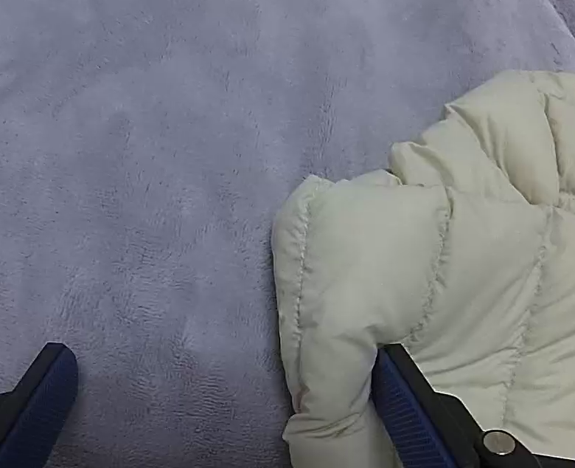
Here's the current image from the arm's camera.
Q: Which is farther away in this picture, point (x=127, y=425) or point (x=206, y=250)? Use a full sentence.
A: Of point (x=127, y=425) and point (x=206, y=250), the one farther from the camera is point (x=206, y=250).
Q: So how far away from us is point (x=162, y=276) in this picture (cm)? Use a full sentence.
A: The depth at point (x=162, y=276) is 14 centimetres.
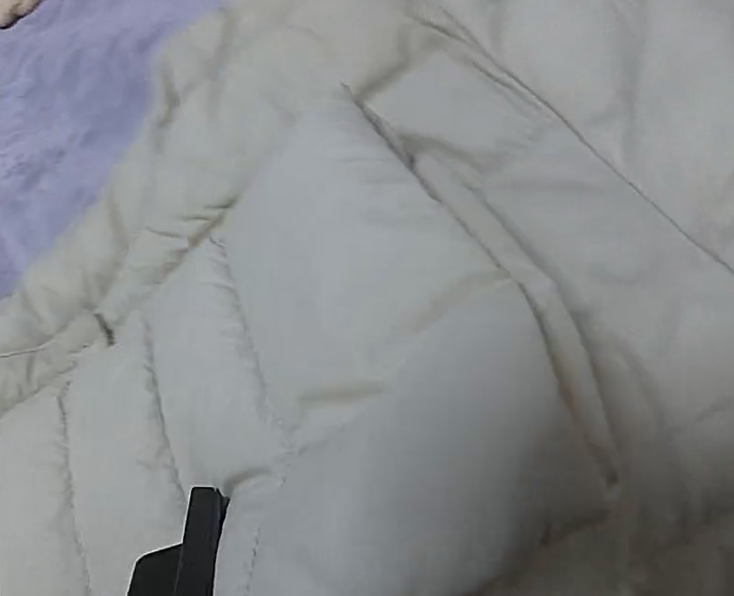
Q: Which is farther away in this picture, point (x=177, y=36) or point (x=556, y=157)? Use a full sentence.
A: Of point (x=177, y=36) and point (x=556, y=157), the one farther from the camera is point (x=177, y=36).
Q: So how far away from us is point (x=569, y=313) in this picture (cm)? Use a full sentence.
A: The depth at point (x=569, y=313) is 11 centimetres.
